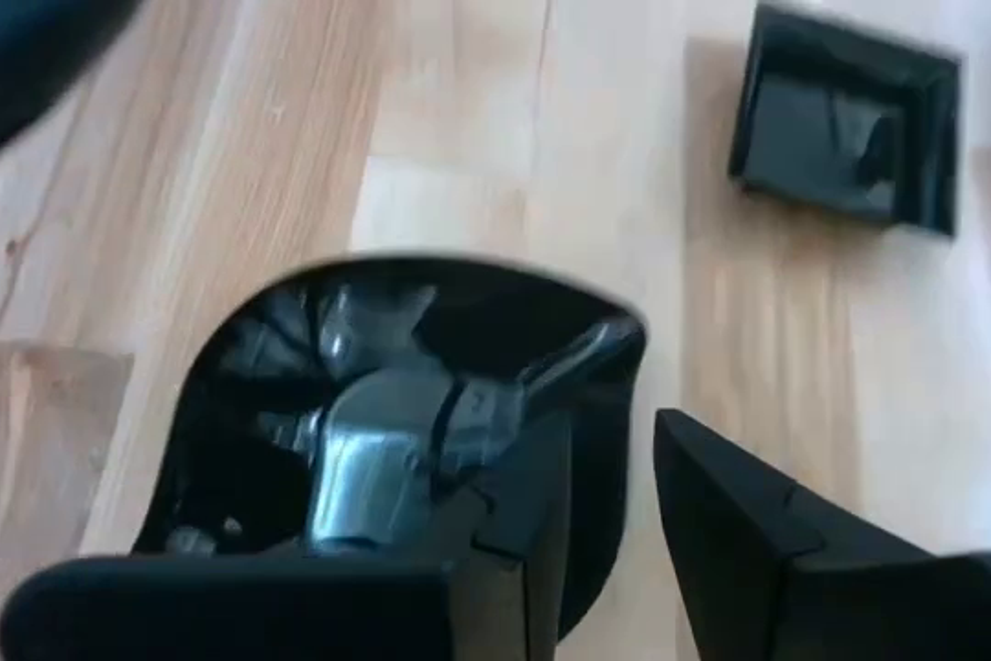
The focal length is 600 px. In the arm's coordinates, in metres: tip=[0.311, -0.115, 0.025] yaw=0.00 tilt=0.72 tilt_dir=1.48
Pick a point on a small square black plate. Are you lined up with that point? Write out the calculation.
Small square black plate: pixel (845, 136)
Going straight down, the gripper lands at: (605, 454)
Error right in the picture ~ 0.073 m
Error up in the picture ~ 0.092 m
Picture right, in the arm's axes = (cos(yaw), sin(yaw)) = (cos(0.00), sin(0.00)) = (1.000, 0.000)
Picture up, in the arm's axes = (-sin(yaw), cos(yaw)) = (0.000, 1.000)
Move = error right * picture right + error up * picture up = 0.073 * (1.000, 0.000) + 0.092 * (0.000, 1.000) = (0.073, 0.092) m
New position = tip + move = (0.311, -0.115) + (0.073, 0.092) = (0.384, -0.023) m
Length of the move = sqrt(0.073**2 + 0.092**2) = 0.117 m
Lined up (within 0.02 m)? 0.117 >= 0.02, so no
